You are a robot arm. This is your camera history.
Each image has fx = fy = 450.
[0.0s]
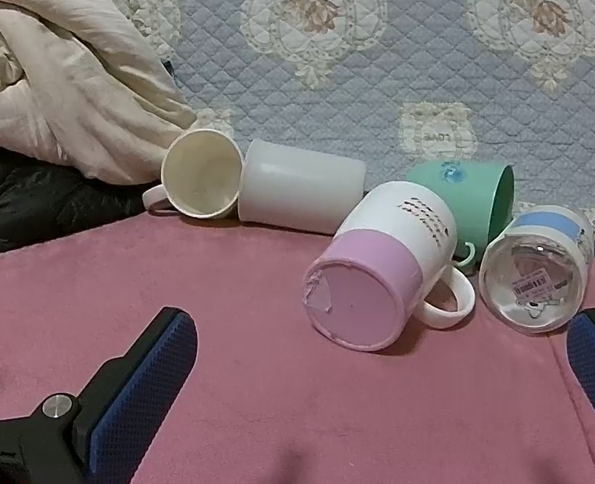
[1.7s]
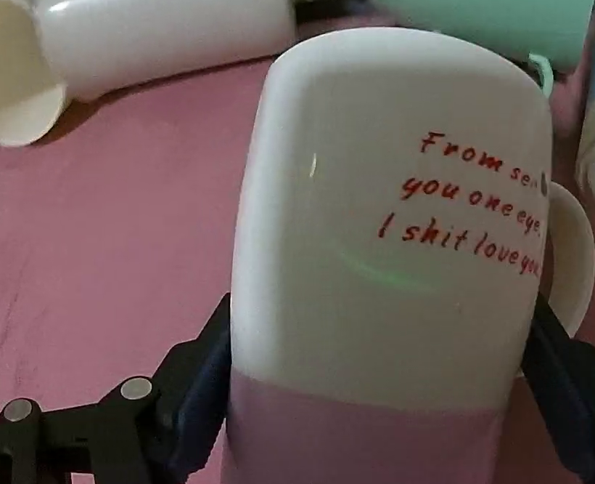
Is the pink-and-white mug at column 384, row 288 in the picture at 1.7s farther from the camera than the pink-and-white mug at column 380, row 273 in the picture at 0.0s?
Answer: No.
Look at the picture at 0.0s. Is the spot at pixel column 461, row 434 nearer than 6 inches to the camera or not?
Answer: No.
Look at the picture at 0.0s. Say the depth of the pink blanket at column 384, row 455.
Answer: 7 inches.
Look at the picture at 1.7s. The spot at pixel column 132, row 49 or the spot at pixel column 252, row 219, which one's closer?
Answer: The spot at pixel column 252, row 219.
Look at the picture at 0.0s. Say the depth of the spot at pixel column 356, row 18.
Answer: 20 inches.
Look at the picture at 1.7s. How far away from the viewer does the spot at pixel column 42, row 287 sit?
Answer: 7 inches.
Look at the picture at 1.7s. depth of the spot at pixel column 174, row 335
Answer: 6 inches.
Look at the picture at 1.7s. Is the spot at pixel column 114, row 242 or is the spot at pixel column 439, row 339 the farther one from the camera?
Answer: The spot at pixel column 114, row 242.
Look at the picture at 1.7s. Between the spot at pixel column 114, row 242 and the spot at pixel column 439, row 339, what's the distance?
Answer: 6 inches.
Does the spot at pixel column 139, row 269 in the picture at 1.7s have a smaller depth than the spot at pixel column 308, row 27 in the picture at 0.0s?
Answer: Yes.
